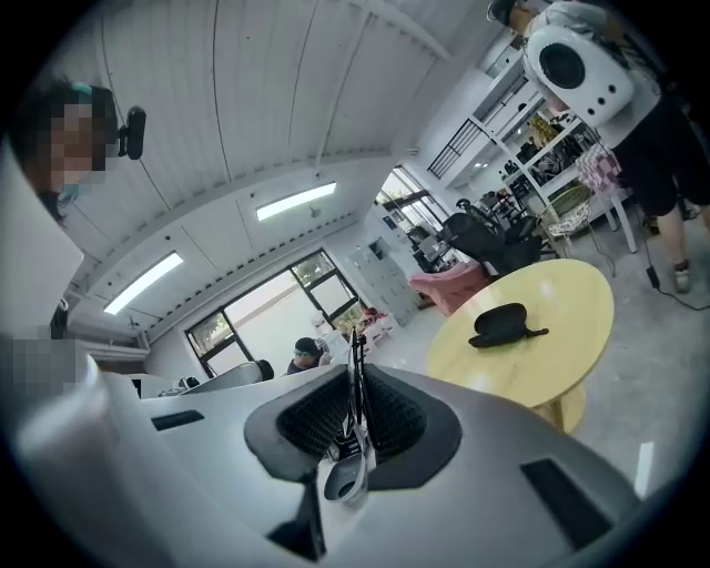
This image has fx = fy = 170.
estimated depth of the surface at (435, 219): 585 centimeters.
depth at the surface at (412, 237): 458 centimeters.
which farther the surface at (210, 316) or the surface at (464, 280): The surface at (210, 316).
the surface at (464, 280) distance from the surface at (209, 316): 418 centimeters.
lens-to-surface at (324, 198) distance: 284 centimeters.
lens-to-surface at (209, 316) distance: 269 centimeters.
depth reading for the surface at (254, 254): 286 centimeters.
